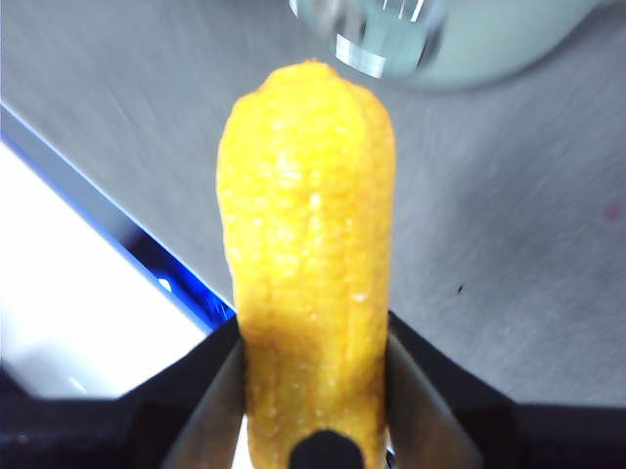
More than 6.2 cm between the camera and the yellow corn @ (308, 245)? yes
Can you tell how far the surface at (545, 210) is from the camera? Looks like 35 cm.
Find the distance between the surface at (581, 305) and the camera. About 34 cm.
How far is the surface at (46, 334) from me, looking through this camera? 36 cm.
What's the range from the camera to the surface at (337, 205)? The camera is 9 cm from the surface at (337, 205).
